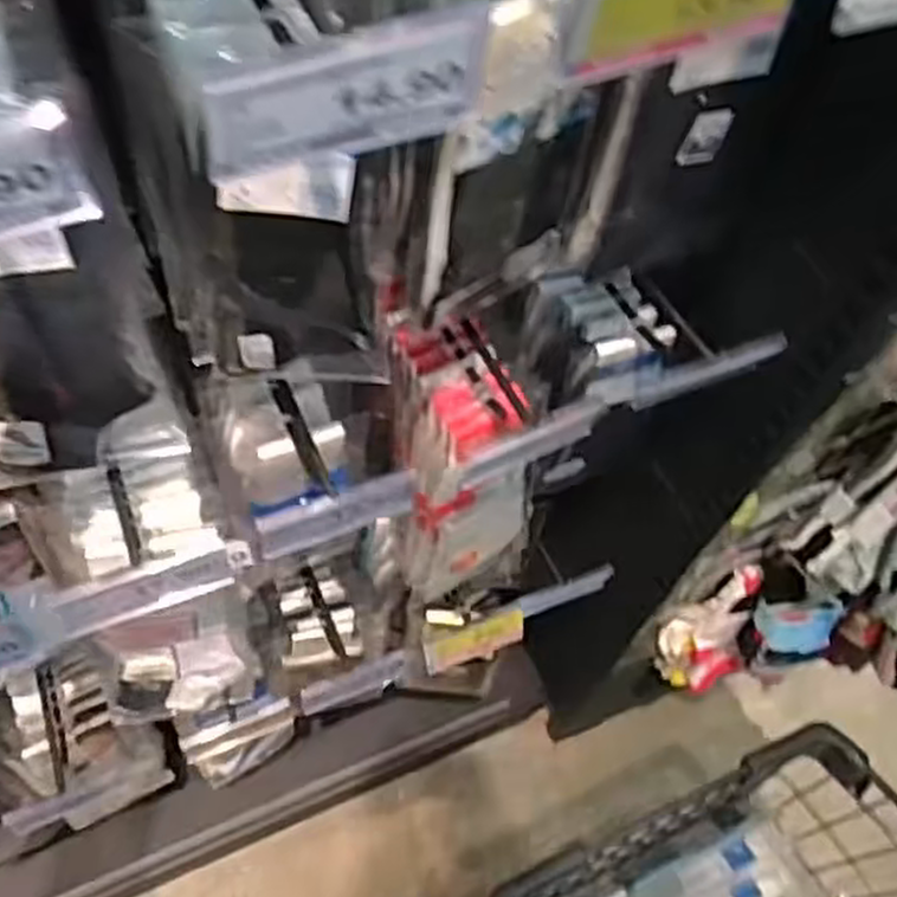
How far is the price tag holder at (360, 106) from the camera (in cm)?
31.7
